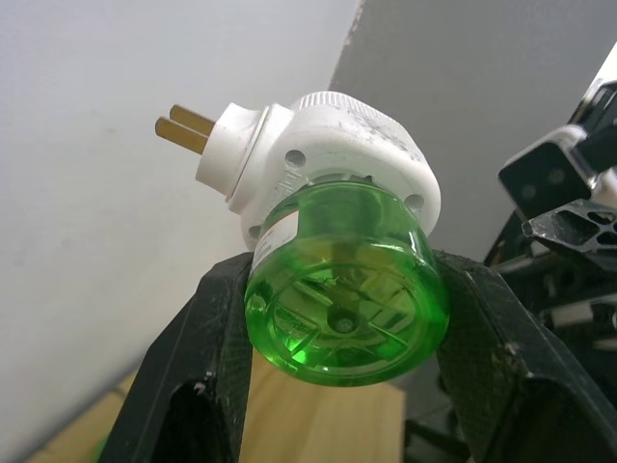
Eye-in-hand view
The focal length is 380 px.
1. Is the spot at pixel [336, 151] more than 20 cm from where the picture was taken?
no
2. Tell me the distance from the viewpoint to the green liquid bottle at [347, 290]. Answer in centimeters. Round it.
8 cm
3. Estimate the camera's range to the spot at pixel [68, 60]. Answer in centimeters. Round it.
18 cm
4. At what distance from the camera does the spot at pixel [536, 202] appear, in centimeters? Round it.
18 cm
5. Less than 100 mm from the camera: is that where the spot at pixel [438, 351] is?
yes
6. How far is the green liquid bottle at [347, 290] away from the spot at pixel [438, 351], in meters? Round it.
0.03 m
